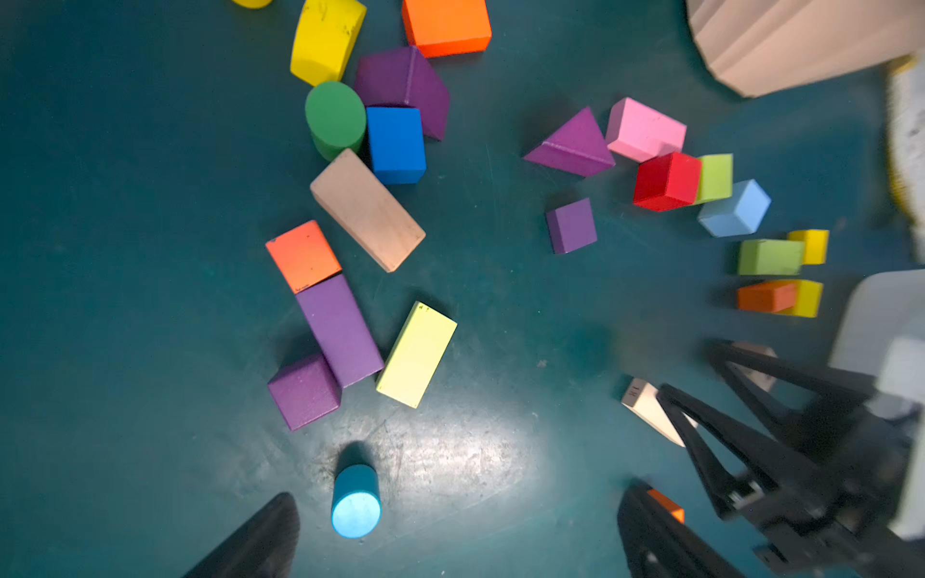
If a right-to-left scan line sweeps across the photo, does it pass the gripper before or after the orange block at pixel (303, 256)? Answer: Before
Which side of the frame, left or right, is free of the orange block at pixel (303, 256)? Answer: Right
